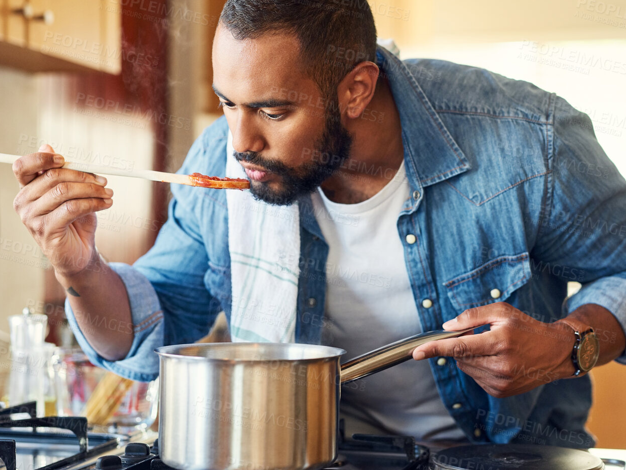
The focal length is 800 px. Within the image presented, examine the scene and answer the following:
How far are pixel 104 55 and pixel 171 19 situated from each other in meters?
1.07

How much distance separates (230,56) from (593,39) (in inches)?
129

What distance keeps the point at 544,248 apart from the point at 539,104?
0.22 meters

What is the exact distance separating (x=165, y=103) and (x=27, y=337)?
1484 mm

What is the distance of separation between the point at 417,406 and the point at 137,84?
1.64 metres

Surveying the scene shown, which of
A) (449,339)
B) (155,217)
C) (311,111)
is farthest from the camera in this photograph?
(155,217)

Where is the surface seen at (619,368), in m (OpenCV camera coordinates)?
(1.03, 0.45, 2.72)

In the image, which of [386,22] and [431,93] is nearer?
[431,93]

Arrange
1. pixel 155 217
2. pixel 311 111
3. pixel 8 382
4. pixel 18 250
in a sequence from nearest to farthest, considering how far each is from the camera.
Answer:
pixel 311 111 → pixel 8 382 → pixel 18 250 → pixel 155 217

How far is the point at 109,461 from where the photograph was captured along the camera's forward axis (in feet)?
2.83

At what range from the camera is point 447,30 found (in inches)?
164

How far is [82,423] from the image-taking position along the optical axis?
1003 mm

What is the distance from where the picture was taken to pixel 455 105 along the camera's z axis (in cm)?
123

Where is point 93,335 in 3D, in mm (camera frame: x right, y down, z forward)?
(-313, 144, 1137)

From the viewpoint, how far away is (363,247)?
1241mm

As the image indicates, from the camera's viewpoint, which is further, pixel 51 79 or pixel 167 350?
pixel 51 79

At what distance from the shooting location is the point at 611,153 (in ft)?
12.0

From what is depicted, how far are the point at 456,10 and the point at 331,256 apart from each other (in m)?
3.24

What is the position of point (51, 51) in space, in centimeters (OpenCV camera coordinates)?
(-51, -36, 155)

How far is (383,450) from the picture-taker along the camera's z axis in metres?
0.99

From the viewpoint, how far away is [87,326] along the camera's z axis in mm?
1123

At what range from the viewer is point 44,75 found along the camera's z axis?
189 cm
